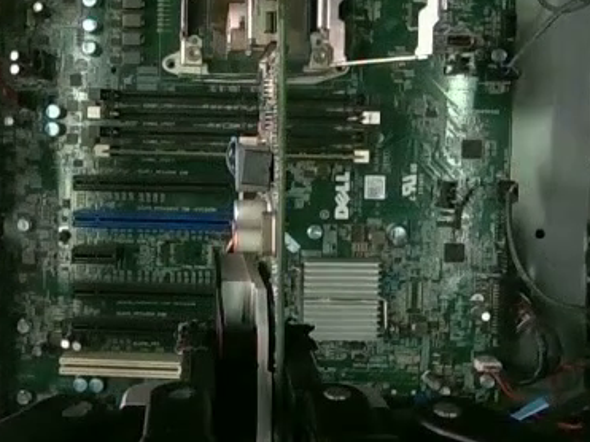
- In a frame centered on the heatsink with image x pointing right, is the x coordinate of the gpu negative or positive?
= negative
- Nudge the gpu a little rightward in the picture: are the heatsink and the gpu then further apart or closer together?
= closer together
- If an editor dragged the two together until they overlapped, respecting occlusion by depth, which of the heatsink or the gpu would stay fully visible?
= the gpu
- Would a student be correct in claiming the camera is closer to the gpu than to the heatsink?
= yes
